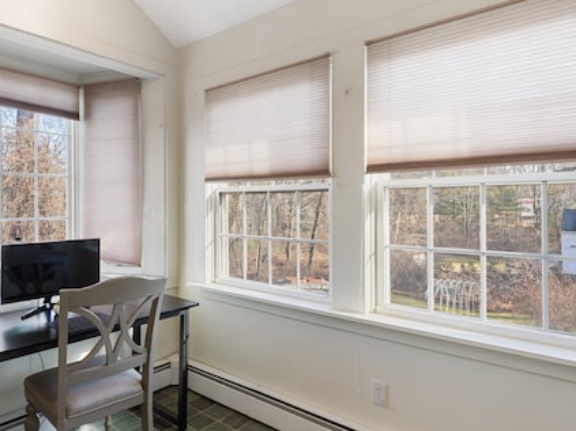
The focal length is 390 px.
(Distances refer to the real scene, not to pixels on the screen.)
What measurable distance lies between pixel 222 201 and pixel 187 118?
0.67 m

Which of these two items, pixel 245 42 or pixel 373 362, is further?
pixel 245 42

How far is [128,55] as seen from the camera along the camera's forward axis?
248 cm

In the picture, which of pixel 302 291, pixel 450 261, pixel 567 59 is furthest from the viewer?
pixel 302 291

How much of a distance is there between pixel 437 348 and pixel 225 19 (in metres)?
2.26

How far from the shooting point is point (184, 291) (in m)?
2.85

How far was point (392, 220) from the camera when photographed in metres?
2.11

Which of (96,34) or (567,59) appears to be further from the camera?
(96,34)

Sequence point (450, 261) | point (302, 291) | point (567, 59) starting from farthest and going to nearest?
point (302, 291) → point (450, 261) → point (567, 59)

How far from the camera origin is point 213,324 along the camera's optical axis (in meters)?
2.68

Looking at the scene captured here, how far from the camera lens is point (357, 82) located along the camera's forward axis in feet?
6.83

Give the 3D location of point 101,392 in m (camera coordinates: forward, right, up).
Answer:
(1.72, -0.87, -0.82)

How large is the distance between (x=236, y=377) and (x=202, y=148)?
1.58m

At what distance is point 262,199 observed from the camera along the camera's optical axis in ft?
8.37

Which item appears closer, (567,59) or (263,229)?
(567,59)

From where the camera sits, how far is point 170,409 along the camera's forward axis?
95.8 inches

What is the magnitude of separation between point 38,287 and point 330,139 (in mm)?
1756

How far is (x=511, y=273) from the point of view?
1.82 metres

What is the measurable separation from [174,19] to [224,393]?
253 cm

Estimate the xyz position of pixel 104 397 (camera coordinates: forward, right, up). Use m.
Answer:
(1.70, -0.85, -0.84)

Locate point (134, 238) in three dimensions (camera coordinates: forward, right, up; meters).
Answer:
(2.80, -1.15, -0.17)

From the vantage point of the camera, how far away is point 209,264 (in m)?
2.75

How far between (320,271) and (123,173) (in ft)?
5.35
